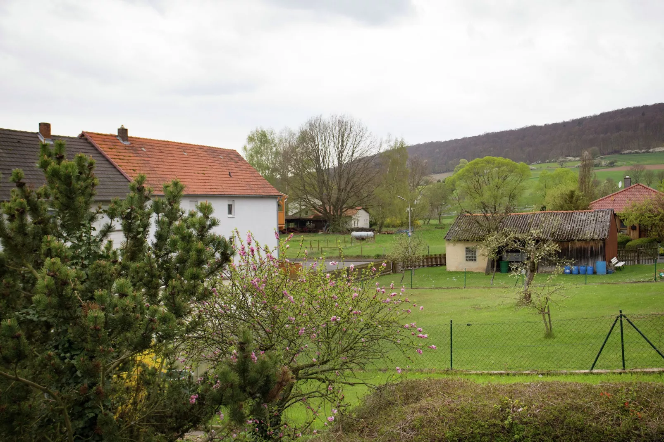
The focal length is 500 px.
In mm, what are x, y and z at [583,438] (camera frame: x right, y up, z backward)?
(3324, -2886, -6676)

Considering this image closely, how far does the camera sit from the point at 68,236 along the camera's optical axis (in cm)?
647

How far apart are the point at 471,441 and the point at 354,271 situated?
411cm

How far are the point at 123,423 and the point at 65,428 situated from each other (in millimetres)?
613

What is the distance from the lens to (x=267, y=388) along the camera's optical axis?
560 centimetres

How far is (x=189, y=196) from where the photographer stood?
27031 millimetres

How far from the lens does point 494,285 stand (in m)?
28.7

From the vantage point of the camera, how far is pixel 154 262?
6.55 metres

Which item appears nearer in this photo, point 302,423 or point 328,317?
point 328,317

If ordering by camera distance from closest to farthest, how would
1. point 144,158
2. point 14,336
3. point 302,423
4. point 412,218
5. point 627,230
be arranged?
point 14,336
point 302,423
point 144,158
point 627,230
point 412,218

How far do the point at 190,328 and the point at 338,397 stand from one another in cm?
332

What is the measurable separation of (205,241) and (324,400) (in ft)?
11.8

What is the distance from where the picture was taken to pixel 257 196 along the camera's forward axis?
101 ft

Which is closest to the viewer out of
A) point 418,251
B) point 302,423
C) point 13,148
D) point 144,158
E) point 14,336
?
point 14,336

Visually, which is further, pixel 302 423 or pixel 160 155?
pixel 160 155

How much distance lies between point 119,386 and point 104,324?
1354 millimetres

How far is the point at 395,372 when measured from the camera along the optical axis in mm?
12156

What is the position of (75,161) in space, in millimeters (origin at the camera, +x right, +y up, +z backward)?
(-3445, 804, -6785)

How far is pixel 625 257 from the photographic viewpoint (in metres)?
34.1

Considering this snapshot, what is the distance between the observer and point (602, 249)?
31.8 m

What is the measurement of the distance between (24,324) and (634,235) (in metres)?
49.4

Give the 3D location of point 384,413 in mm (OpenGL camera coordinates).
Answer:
(811, -2984, -7820)
